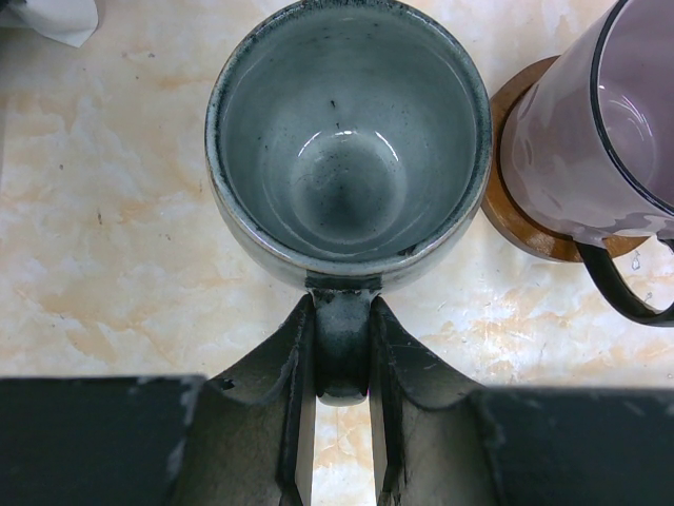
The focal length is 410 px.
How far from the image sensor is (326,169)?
15.2cm

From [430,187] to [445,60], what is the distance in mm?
40

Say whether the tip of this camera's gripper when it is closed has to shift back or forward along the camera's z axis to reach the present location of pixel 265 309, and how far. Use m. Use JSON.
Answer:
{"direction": "forward", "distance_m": 0.068}

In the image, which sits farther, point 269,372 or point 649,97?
point 649,97

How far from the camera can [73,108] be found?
21.8 centimetres

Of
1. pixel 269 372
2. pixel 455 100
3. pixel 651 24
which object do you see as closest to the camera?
pixel 269 372

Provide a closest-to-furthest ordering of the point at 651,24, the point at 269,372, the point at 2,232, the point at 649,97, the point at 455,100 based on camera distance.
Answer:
the point at 269,372, the point at 455,100, the point at 651,24, the point at 649,97, the point at 2,232

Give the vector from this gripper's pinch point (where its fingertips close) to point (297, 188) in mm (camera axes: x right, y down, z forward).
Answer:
(-17, -43, 0)

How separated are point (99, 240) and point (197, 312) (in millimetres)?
65

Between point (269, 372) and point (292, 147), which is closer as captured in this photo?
point (269, 372)

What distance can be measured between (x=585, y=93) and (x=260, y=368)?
0.129 m

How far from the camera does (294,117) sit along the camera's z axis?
5.61 inches

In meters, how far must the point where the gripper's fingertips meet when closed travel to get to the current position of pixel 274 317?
0.078

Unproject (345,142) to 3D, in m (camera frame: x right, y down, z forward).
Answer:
(0.001, -0.041, 0.152)

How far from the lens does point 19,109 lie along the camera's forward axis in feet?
0.712

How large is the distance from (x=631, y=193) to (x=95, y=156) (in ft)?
0.795

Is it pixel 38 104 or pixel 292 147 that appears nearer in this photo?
pixel 292 147

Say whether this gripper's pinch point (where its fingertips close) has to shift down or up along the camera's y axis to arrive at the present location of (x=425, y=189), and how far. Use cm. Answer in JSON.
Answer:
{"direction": "up", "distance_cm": 4.2}

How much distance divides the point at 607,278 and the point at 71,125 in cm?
27.7

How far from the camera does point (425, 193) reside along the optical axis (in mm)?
143

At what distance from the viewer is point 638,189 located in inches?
4.97

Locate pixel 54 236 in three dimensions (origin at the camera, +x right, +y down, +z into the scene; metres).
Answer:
(-0.153, -0.009, 0.216)

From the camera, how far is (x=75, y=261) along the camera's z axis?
216mm

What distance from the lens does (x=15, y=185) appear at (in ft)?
0.709

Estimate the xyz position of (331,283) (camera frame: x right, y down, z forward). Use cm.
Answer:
(-0.3, 0.9, 12.1)

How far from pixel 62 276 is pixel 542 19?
294 millimetres

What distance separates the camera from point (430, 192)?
0.463 feet
